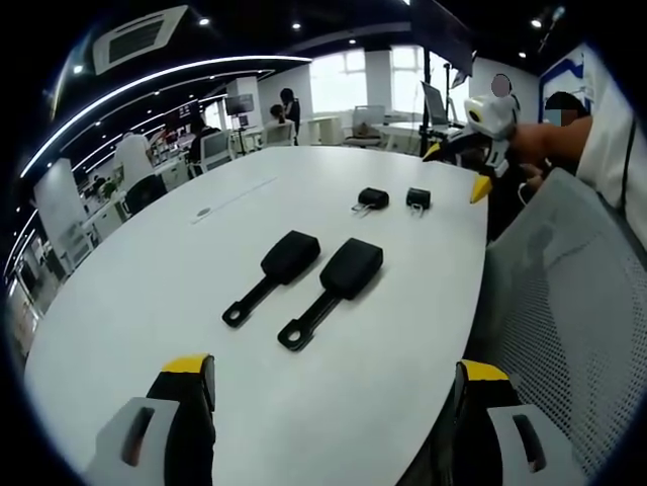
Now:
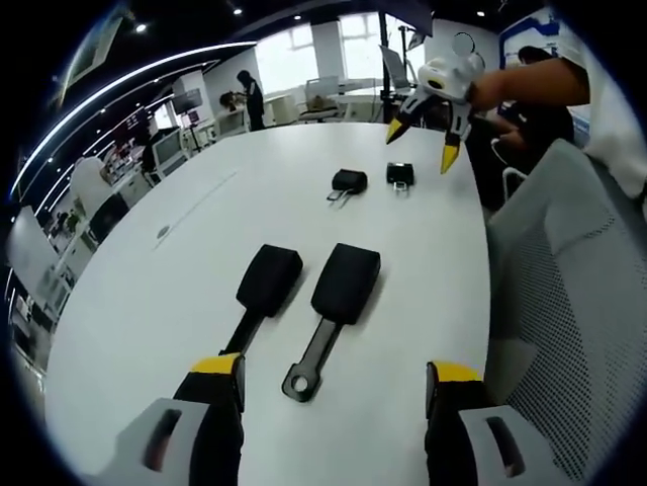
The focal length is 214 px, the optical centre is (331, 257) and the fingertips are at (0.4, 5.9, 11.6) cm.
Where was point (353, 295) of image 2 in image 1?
[355, 277]
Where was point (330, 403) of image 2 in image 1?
[315, 356]
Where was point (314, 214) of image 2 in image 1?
[338, 219]
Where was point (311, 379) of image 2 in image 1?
[305, 333]
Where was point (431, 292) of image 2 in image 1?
[423, 289]
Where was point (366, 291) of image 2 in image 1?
[367, 276]
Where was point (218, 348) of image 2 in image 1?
[234, 300]
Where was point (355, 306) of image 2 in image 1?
[355, 286]
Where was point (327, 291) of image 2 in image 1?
[333, 270]
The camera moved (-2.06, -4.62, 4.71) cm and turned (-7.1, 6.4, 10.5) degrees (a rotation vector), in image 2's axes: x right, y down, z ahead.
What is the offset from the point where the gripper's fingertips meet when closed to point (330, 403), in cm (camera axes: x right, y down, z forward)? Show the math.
In image 1: (315, 356)
Lens distortion: too large to triangulate
Estimated depth ≈ 15.0 cm
Right of the camera ≈ -0.2 cm
Down from the camera ≈ 12.2 cm
From the fingertips = (right, down, depth) − fingertips = (-0.2, 12.2, 15.0) − (0.4, 5.9, 11.6) = (-0.6, 6.3, 3.4) cm
Would closing now pinch that exact spot? no
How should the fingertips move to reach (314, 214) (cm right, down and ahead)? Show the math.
In image 1: (338, 219)
Lens distortion: small
With the camera's turn undone = (338, 219) rotated by (7.1, -6.4, -10.5) degrees = (304, 192)
Shift in y = 192 − 214 = -22 px
Pixels from centre = 192 − 257 = -65 px
Depth = (focal length × move down − pixels from centre × move ahead) ÷ shift = (214 × (-4.62) − (-65) × 4.71) ÷ (-22) = (-988.68 − (-306.15)) ÷ (-22) = -682.53 ÷ (-22) = 31.0 cm
Right of the camera ≈ -2.5 cm
Down from the camera ≈ -6.4 cm
From the fingertips = (right, down, depth) − fingertips = (-2.5, -6.4, 31.0) − (0.4, 5.9, 11.6) = (-2.9, -12.3, 19.4) cm
Would closing now pinch that exact spot? no
